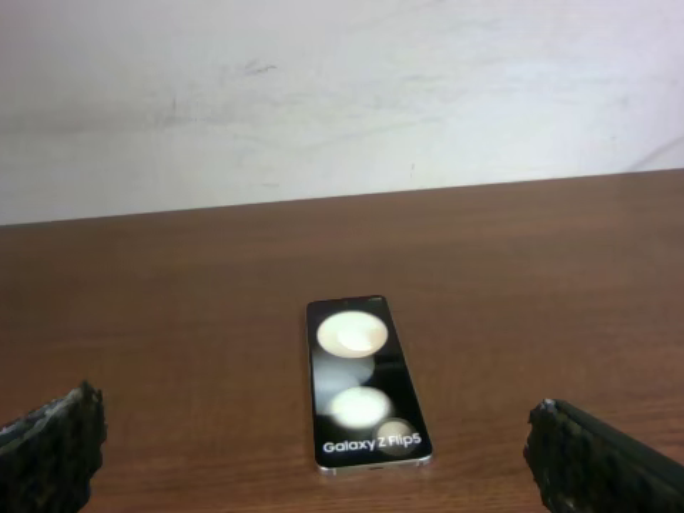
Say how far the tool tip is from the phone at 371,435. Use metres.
0.209m
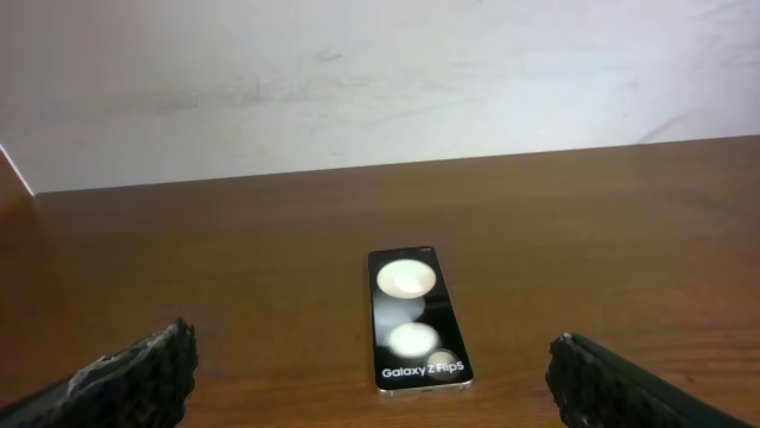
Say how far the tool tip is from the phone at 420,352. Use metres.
0.215m
